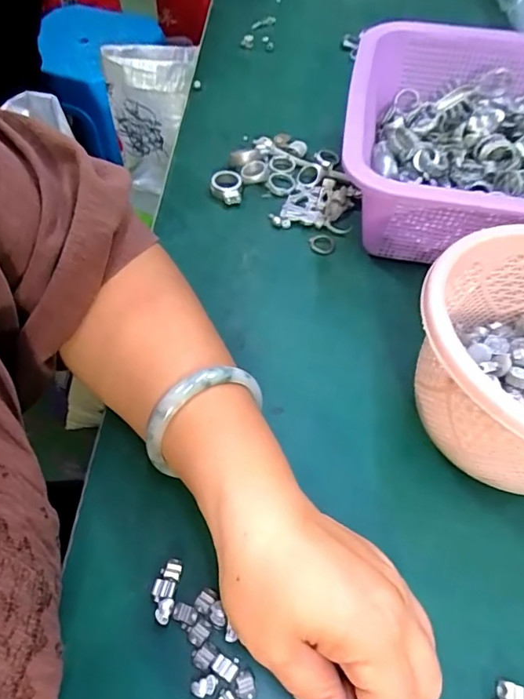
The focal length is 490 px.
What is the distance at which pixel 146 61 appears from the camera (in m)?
0.68

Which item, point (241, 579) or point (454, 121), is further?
point (454, 121)

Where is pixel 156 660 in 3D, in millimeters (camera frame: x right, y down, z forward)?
(-52, 153, 223)

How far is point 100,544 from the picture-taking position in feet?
0.84

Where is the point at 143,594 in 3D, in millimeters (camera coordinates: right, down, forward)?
(-62, 128, 240)

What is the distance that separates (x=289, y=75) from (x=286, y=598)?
522 mm

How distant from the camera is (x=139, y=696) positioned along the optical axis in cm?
21.4

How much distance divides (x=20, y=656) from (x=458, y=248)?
0.907 ft

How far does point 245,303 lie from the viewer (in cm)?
36.8

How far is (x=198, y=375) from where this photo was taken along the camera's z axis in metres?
0.24

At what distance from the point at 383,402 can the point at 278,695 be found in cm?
17.5

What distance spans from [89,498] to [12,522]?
0.285 ft

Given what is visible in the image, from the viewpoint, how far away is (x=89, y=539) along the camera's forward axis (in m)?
0.26

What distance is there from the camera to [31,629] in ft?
0.58

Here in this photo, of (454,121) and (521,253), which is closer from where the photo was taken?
(521,253)

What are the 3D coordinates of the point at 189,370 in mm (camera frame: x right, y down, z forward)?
(-37, 11, 246)

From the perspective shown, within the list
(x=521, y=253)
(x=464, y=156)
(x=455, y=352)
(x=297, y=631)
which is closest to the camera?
(x=297, y=631)

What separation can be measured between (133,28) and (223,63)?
742mm

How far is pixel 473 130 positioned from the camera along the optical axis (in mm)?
433

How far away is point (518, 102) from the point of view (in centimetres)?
45.3

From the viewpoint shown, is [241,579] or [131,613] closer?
[241,579]

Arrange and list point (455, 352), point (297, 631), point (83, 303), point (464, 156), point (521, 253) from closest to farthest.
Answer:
point (297, 631) → point (455, 352) → point (83, 303) → point (521, 253) → point (464, 156)

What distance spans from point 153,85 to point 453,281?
574mm
